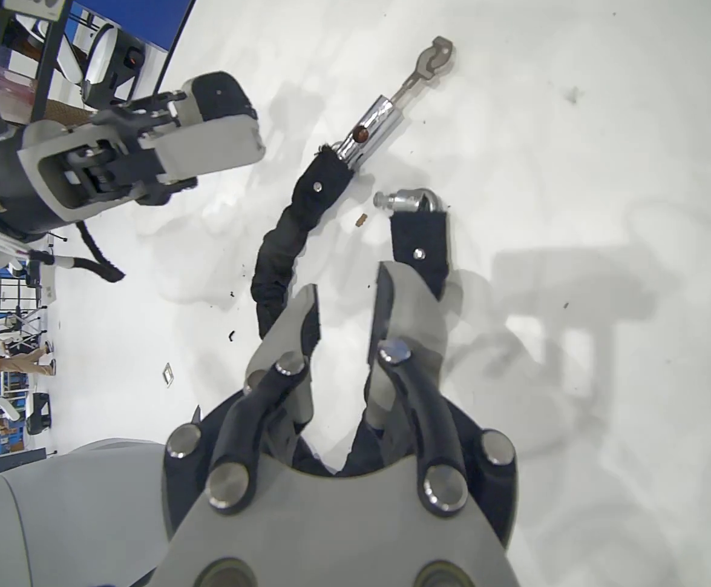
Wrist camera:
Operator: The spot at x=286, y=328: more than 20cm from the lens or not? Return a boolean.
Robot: false
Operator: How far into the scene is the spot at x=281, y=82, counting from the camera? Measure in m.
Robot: about 0.263m
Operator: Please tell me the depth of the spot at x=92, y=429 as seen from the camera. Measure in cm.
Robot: about 250.7cm
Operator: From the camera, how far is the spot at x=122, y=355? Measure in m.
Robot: about 2.125m
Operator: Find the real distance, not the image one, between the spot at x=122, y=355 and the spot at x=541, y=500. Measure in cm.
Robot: about 277.1cm
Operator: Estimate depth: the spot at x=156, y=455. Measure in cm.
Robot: about 40.1cm
